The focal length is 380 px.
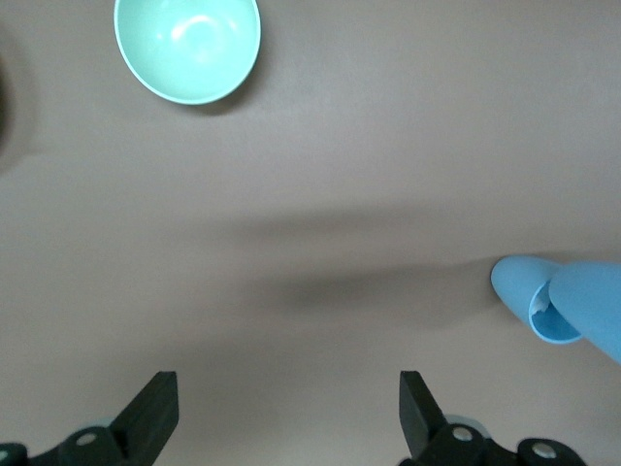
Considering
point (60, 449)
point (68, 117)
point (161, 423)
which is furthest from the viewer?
point (68, 117)

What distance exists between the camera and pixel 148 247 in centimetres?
44.4

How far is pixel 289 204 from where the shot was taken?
0.441 metres

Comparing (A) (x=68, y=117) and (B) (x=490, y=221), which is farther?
(B) (x=490, y=221)

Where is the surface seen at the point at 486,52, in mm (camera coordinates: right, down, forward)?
(192, -205, 414)

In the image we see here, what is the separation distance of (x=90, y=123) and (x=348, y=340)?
0.395 meters

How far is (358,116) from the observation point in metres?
0.422

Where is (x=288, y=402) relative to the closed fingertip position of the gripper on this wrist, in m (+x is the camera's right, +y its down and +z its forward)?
(-0.023, 0.158, 0.336)

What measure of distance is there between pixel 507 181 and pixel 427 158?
0.340 feet

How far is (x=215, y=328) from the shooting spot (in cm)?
47.2

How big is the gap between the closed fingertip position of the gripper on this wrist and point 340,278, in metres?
0.304

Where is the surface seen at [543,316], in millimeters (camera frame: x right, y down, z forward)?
(258, 89, 419)

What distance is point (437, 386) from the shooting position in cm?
50.7

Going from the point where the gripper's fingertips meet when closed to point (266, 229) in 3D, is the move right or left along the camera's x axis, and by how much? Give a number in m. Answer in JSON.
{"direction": "left", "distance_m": 0.046}

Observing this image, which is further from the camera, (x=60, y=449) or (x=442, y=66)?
(x=442, y=66)

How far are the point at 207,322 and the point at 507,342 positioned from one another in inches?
15.53

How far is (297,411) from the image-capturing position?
504 mm

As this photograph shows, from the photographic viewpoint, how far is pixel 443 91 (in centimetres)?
42.1

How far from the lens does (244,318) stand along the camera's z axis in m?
0.471

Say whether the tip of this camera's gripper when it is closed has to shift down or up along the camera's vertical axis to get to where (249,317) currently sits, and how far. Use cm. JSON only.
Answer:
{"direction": "down", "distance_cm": 3.9}

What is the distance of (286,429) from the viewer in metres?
0.510

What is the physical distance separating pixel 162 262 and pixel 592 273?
44.1cm

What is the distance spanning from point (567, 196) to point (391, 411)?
357 mm

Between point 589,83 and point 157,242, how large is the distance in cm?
53.2

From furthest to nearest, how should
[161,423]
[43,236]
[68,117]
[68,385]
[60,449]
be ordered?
1. [68,385]
2. [43,236]
3. [68,117]
4. [161,423]
5. [60,449]

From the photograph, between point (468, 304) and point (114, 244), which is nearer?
point (114, 244)

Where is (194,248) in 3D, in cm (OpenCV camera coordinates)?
(-14.2, 1.3, 44.7)
